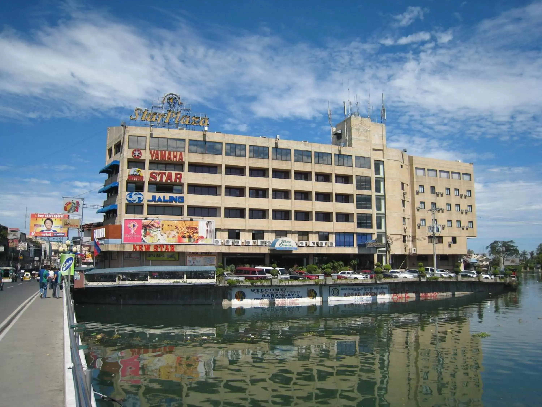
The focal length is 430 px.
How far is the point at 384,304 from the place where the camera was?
54219mm

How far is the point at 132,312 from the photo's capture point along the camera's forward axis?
42.5m

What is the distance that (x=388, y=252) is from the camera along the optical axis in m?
75.9

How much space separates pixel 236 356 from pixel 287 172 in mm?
49843

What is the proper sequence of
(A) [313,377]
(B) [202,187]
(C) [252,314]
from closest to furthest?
1. (A) [313,377]
2. (C) [252,314]
3. (B) [202,187]

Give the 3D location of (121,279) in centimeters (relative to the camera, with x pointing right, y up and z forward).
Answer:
(-1685, -851, 4788)

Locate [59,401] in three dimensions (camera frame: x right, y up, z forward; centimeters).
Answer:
(-491, -459, 988)

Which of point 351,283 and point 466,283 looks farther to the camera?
point 466,283

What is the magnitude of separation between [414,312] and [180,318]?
2417 centimetres

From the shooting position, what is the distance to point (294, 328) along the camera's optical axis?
1361 inches

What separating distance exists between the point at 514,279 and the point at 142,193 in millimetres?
67219

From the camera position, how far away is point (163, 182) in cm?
6278

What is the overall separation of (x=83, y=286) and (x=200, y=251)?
19286 millimetres

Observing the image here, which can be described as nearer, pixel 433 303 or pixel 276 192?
pixel 433 303

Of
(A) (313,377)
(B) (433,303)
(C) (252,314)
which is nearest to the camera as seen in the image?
(A) (313,377)

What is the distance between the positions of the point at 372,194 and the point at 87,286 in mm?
49303

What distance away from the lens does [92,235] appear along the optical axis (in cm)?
6800

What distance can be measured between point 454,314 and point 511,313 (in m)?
6.42

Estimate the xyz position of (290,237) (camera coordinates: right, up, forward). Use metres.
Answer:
(3.19, -5.50, 69.75)

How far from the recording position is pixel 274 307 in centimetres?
5069

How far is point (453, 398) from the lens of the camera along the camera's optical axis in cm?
1723

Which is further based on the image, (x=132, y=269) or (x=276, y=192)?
(x=276, y=192)

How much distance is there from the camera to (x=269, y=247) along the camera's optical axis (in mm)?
66688
